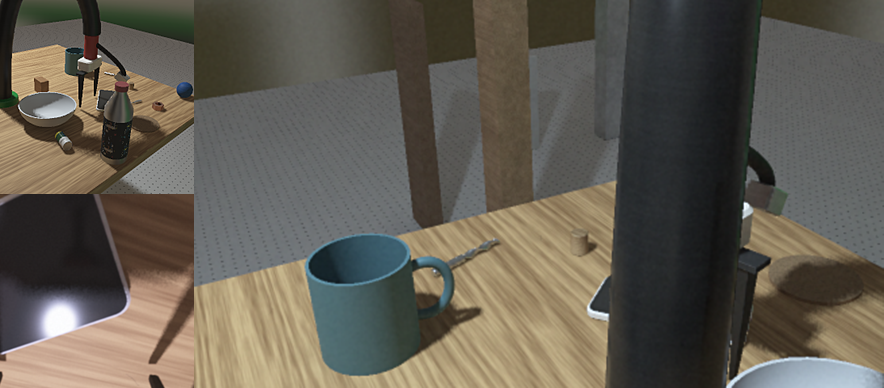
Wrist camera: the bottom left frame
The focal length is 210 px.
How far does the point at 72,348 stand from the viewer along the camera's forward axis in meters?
0.13

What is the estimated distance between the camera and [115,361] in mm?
138

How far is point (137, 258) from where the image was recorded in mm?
111

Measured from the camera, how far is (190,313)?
0.13m
